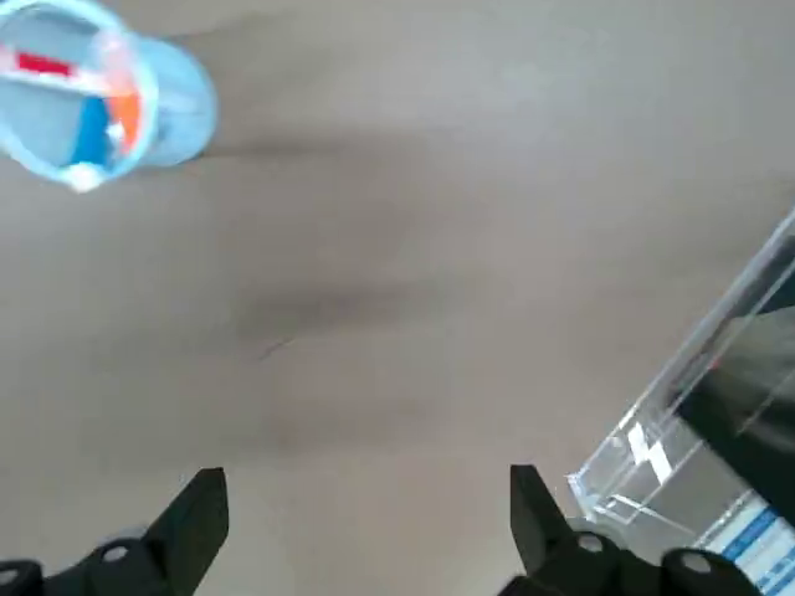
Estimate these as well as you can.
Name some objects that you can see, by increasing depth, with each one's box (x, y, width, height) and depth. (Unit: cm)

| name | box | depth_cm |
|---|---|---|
| blue marker | [67, 96, 46, 96] | 25.5 |
| orange marker | [99, 36, 43, 117] | 26.9 |
| light blue cup | [0, 0, 217, 191] | 27.2 |
| clear plastic box | [568, 210, 227, 385] | 43.3 |

